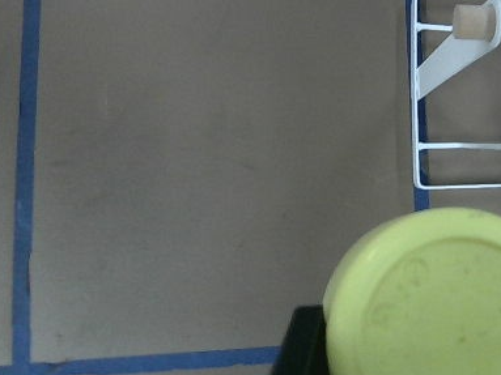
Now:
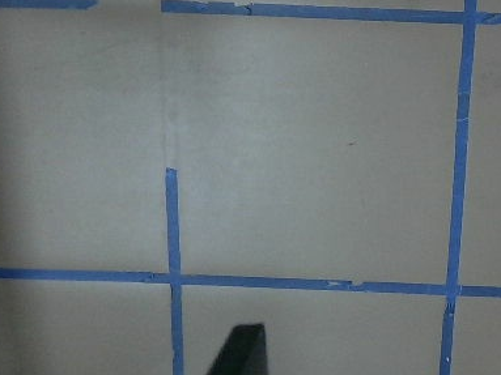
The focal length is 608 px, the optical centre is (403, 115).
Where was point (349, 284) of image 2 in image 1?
out of view
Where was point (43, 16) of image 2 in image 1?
out of view
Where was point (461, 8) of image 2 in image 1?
[8, 360]
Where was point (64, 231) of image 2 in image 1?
out of view
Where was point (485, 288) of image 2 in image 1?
out of view
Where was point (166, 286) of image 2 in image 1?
out of view
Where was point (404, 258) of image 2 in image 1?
out of view
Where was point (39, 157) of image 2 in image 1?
out of view
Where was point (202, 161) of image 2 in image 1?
out of view
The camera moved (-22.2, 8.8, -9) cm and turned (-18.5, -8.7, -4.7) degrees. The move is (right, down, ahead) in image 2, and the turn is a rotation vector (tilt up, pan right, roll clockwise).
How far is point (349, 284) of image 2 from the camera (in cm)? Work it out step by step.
Same point in image 1: out of view, so can't triangulate
Depth by eye ~ 54.1 cm
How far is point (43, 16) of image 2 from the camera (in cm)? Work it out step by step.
Same point in image 1: out of view, so can't triangulate
Depth by eye ~ 49.3 cm
